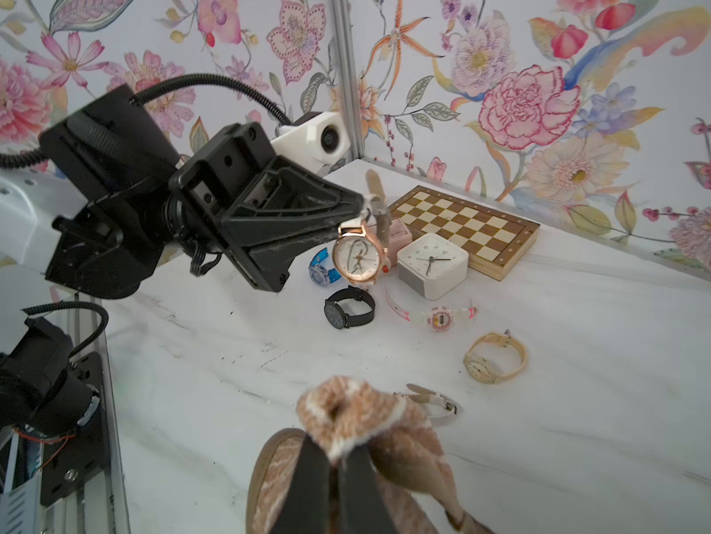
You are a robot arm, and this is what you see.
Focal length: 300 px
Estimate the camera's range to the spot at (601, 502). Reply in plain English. In this image, the depth of the spot at (601, 502) is roughly 28.7 centimetres.
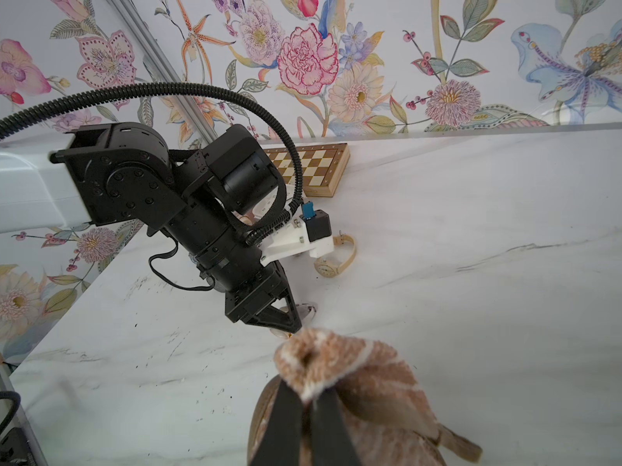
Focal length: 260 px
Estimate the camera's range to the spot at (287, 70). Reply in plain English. In this image, the depth of the spot at (287, 70) is roughly 59.8 centimetres.
